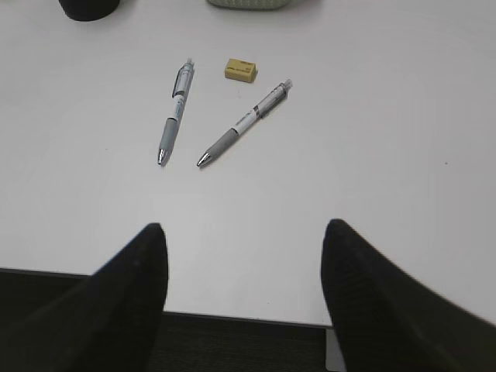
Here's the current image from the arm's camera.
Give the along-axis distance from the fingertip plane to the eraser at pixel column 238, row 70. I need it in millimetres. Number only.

343

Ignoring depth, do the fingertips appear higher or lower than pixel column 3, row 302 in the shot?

higher

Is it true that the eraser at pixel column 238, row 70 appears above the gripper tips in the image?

yes

